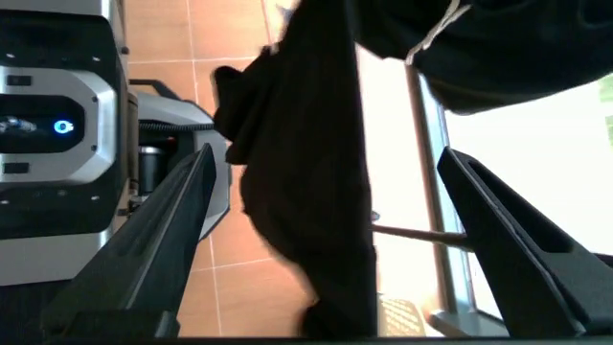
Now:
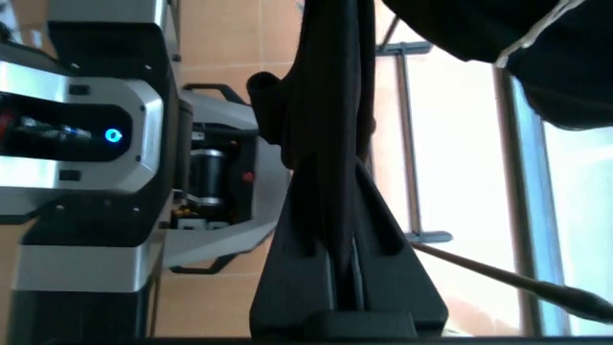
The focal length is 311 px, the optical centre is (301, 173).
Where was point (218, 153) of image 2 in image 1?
[155, 150]
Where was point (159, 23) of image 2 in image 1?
[107, 16]
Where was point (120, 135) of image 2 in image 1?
[70, 126]
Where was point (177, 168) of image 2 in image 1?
[129, 159]
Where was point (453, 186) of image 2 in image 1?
[378, 171]
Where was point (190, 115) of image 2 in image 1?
[136, 108]
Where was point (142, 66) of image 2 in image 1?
[89, 58]
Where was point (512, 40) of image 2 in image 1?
[416, 43]
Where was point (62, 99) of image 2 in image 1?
[2, 90]
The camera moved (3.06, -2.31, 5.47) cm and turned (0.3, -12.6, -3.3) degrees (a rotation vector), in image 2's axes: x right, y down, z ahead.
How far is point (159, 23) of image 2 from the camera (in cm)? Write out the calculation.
In image 1: (107, 16)
Lens distortion: small
Without the rotation = (107, 16) rotated by (-0.3, 12.6, 3.3) degrees = (200, 25)
Shift in x = 200 - 159 = 41 px
Pixels from centre = 200 - 301 = -101 px
Depth = (focal length * move right - pixels from centre * move ahead) / shift = (311 * 3.06 - (-101) * 5.47) / 41 = (951.66 - (-552.47)) / 41 = 1504.13 / 41 = 36.7 cm
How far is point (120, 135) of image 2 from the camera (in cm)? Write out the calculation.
In image 1: (70, 126)
Lens distortion: small
Without the rotation = (70, 126) rotated by (-0.3, 12.6, 3.3) degrees = (165, 123)
Shift in x = 165 - 120 = 45 px
Pixels from centre = 165 - 301 = -136 px
Depth = (focal length * move right - pixels from centre * move ahead) / shift = (311 * 3.06 - (-136) * 5.47) / 45 = (951.66 - (-743.92)) / 45 = 1695.58 / 45 = 37.7 cm
